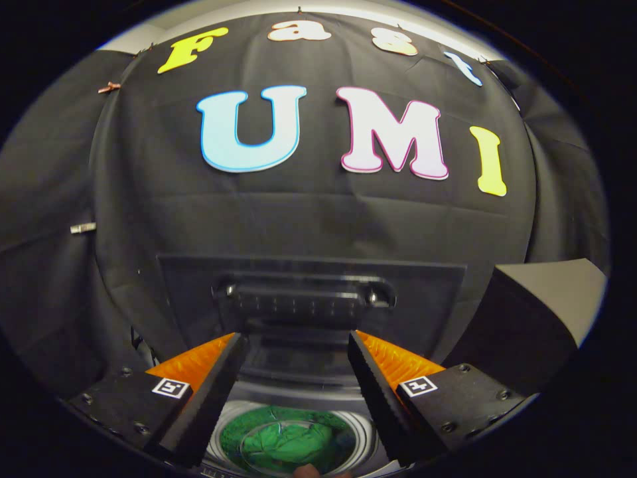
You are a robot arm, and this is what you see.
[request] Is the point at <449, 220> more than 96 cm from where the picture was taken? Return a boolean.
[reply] False
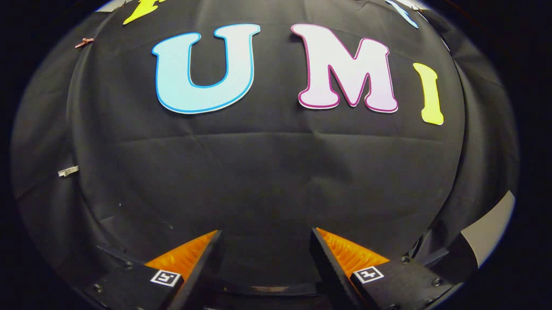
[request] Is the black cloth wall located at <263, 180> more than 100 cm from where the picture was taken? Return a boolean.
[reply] False
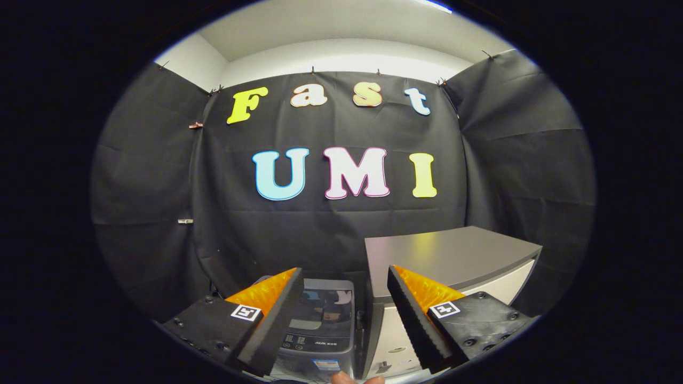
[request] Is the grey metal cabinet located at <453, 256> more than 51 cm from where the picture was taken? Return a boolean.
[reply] False
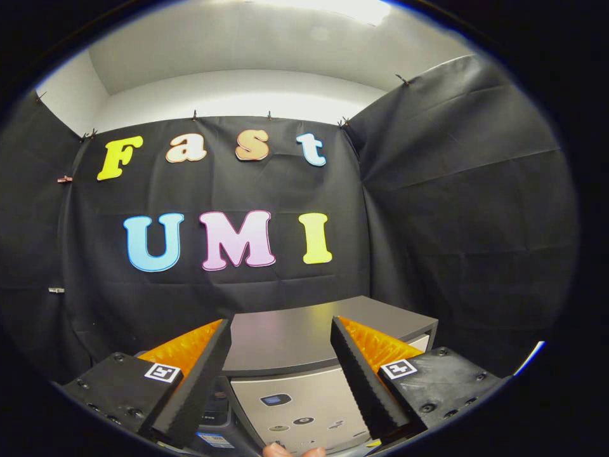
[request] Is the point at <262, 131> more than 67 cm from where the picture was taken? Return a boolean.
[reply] True
